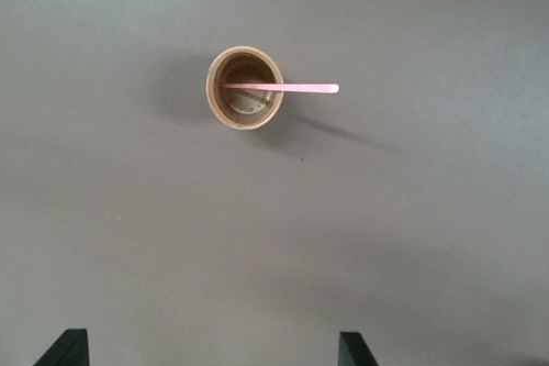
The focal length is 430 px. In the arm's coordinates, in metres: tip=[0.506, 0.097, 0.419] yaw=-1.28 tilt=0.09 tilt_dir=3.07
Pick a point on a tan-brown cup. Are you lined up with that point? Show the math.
Tan-brown cup: at (239, 101)
Spot straight below the gripper: (245, 167)
Offset right in the picture ≈ -0.006 m
Offset up in the picture ≈ 0.088 m
Picture right, in the arm's axes = (cos(yaw), sin(yaw)) = (cos(-1.28), sin(-1.28)) = (0.287, -0.958)
Picture up, in the arm's axes = (-sin(yaw), cos(yaw)) = (0.958, 0.287)
Move = offset right * picture right + offset up * picture up = -0.006 * (0.287, -0.958) + 0.088 * (0.958, 0.287) = (0.083, 0.031) m
Goal = tip + move = (0.506, 0.097) + (0.083, 0.031) = (0.589, 0.128) m
Length of the move = sqrt(0.083^2 + 0.031^2) = 0.089 m
Lined up (within 0.02 m)? 0.089 >= 0.02, so no
